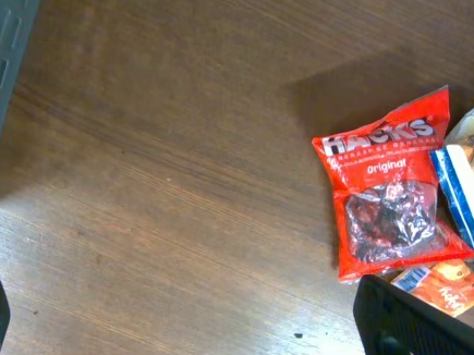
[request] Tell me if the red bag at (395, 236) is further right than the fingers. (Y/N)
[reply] Y
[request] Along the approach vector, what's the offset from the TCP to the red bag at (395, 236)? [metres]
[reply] around 0.181 metres
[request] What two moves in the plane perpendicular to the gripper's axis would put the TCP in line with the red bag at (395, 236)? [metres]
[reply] 0.184 metres to the right, then 0.114 metres down
